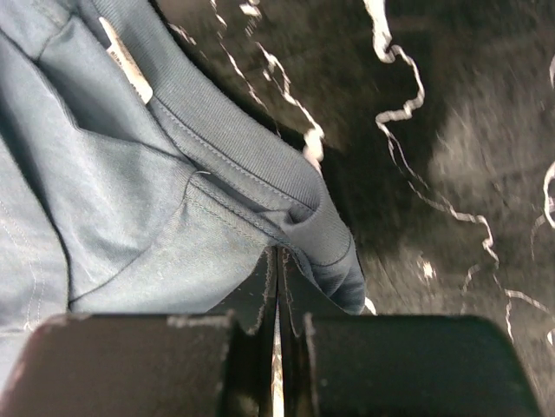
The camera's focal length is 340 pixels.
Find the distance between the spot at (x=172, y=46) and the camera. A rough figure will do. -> The depth is 13 cm.
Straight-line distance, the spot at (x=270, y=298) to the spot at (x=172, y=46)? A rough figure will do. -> Somewhere around 10 cm.
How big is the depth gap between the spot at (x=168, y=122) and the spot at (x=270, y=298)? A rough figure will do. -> Approximately 5 cm.
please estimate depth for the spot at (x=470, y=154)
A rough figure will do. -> That's 12 cm.
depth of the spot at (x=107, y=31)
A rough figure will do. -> That's 13 cm.
